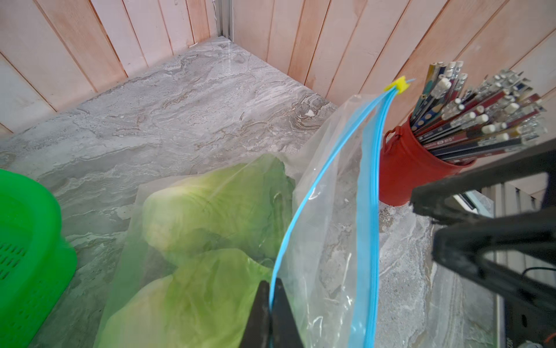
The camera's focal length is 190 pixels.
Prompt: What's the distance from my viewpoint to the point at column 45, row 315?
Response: 18.9 cm

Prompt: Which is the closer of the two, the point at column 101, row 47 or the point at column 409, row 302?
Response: the point at column 409, row 302

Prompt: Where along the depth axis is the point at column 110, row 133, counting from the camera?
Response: 31.3 cm

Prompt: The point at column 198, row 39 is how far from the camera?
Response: 49.2 cm

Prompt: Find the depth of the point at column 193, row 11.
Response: 44.5 cm

